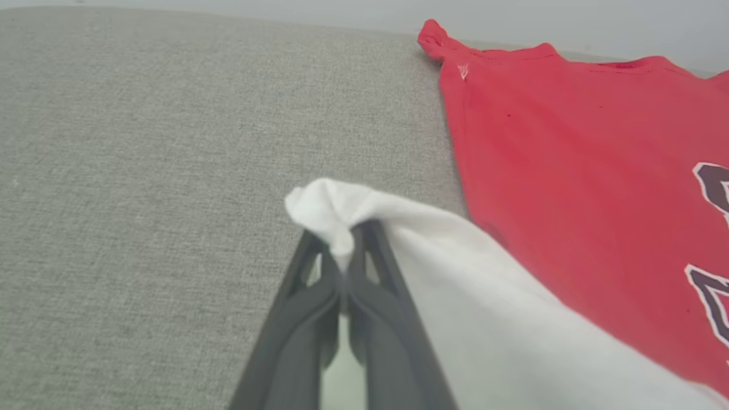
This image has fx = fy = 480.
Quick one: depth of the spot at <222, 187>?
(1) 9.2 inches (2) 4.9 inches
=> 1
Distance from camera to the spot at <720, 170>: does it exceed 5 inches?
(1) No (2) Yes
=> 2
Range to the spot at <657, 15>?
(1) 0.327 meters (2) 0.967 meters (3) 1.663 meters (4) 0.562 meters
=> 4
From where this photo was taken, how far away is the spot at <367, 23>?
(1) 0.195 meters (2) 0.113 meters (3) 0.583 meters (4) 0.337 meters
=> 3
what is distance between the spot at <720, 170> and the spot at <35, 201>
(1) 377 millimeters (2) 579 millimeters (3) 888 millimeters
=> 1
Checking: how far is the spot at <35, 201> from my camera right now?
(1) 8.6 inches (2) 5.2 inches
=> 1
